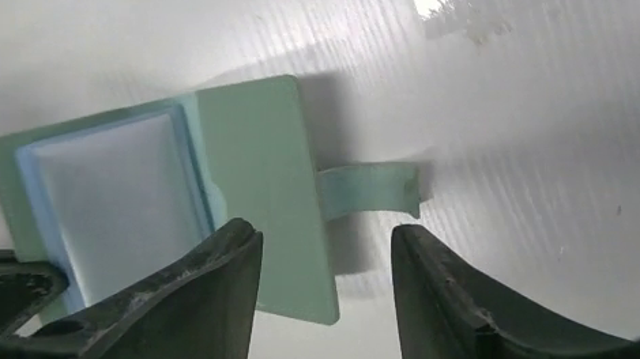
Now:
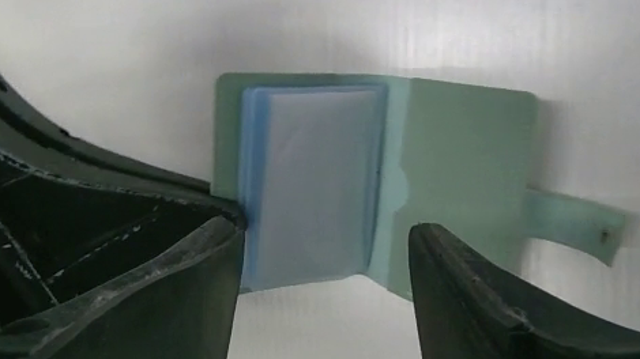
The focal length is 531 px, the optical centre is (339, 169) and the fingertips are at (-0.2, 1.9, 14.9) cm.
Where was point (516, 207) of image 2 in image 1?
[313, 190]
